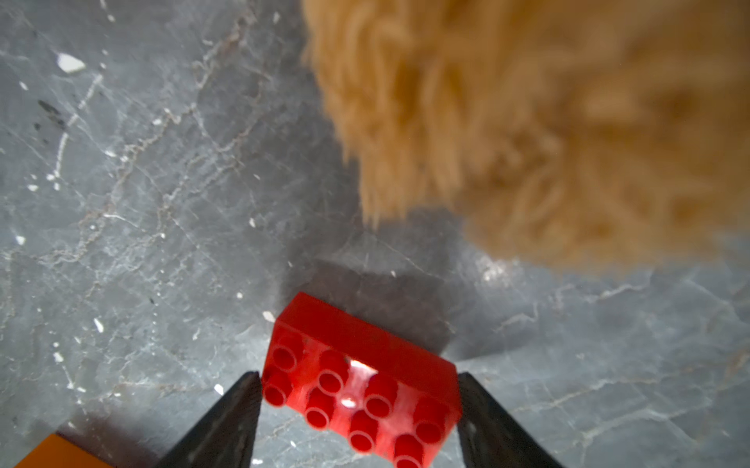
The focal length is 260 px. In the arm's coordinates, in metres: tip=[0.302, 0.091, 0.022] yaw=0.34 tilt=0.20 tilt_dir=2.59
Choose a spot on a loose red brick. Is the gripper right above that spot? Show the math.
Loose red brick: at (364, 344)
Where the gripper would land: (364, 384)
Offset right in the image ≈ 0.000 m
Offset up in the image ≈ 0.015 m
Image right, in the arm's axes = (cos(yaw), sin(yaw)) = (cos(0.34), sin(0.34)) = (0.943, 0.333)
Image up, in the arm's axes = (-sin(yaw), cos(yaw)) = (-0.333, 0.943)
Move = offset right · image right + offset up · image up = 0.000 · (0.943, 0.333) + 0.015 · (-0.333, 0.943) = (-0.005, 0.014) m
Goal = tip + move = (0.302, 0.091) + (-0.005, 0.014) = (0.297, 0.105) m
Distance to move = √((-0.005)² + 0.014²) = 0.015 m
Lined up (within 0.02 m)? 0.015 < 0.02, so yes
